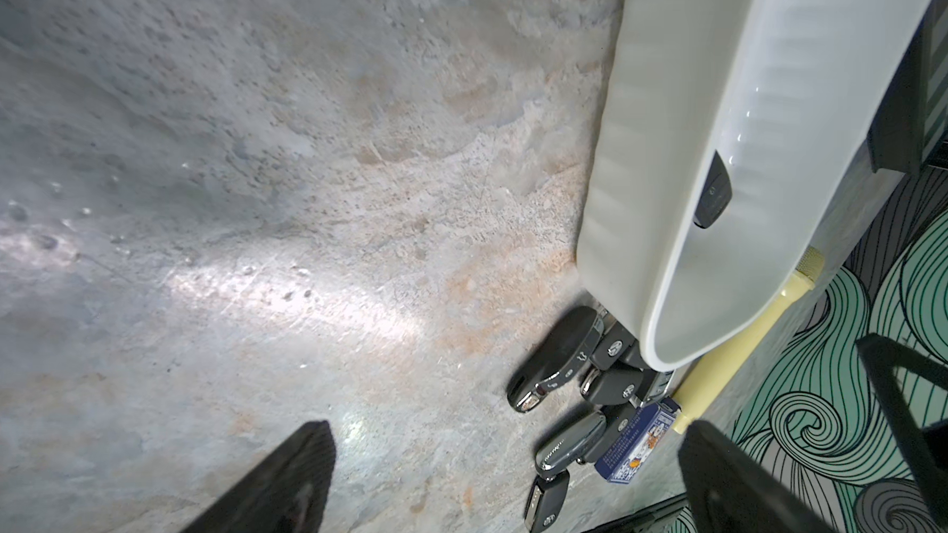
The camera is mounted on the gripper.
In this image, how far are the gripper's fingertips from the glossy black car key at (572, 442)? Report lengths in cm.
21.9 centimeters
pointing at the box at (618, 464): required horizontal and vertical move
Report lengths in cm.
11.5 centimeters to the right, 26.8 centimeters down
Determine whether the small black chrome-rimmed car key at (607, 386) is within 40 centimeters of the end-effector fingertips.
Yep
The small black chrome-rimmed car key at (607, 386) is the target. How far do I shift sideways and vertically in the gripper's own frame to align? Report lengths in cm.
8.0 centimeters to the right, 13.7 centimeters down
